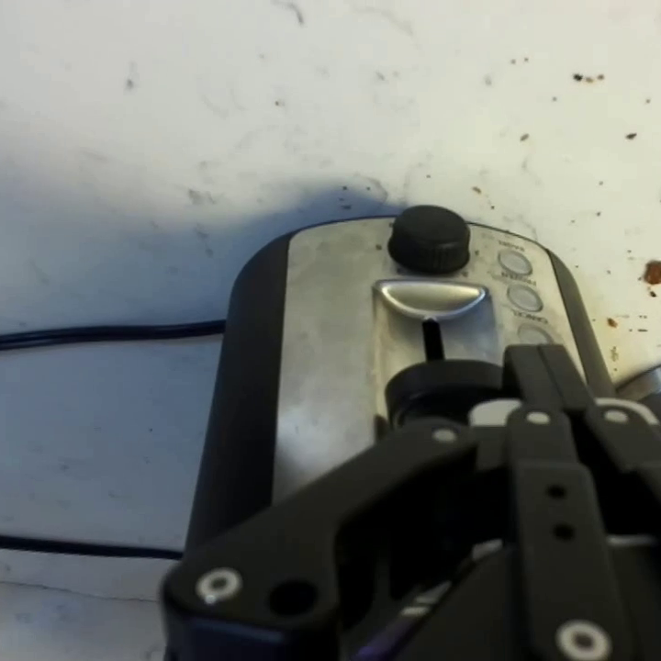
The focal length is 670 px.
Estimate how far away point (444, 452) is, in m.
0.113
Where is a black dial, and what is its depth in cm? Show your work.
Location: (431, 230)
Endpoints: (390, 238), (468, 241)
Span in pixels = √((468 - 390)² + (241 - 238)²) = 78 px
Physical span ≈ 2.6 cm
Distance = focal length · physical span / span in pixels = 670 · 2.6 / 78 = 22.3 cm
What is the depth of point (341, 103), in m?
0.238
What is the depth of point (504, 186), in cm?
26.4
